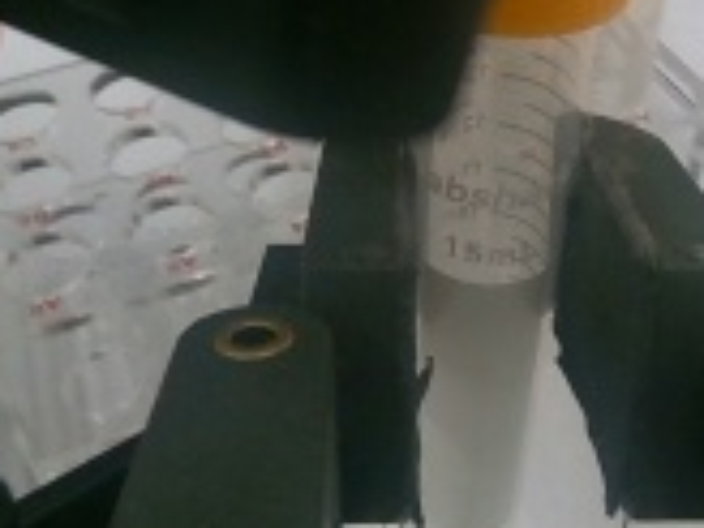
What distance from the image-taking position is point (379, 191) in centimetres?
8.5

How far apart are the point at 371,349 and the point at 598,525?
14.6 centimetres

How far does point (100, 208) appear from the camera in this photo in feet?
0.62

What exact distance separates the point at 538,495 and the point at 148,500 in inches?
6.58

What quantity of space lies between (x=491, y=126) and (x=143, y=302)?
11.3 centimetres

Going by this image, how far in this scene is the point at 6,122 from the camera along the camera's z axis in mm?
209

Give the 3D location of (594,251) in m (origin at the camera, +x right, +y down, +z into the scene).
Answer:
(0.022, -0.001, 0.083)

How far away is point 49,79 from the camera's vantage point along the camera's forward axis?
21.6cm

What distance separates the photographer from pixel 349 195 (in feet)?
0.28

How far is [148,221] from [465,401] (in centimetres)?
10.5

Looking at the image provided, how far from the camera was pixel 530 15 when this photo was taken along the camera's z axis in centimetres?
6.9

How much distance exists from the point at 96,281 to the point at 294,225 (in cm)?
3.8

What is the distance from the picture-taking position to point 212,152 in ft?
0.65

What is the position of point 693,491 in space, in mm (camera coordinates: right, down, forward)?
(30, 20, 80)

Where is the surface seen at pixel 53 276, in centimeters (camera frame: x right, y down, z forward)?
(-5.5, 0.2, 17.9)

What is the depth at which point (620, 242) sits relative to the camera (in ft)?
0.26

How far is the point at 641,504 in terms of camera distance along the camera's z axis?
80mm

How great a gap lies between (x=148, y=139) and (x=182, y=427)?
0.485ft
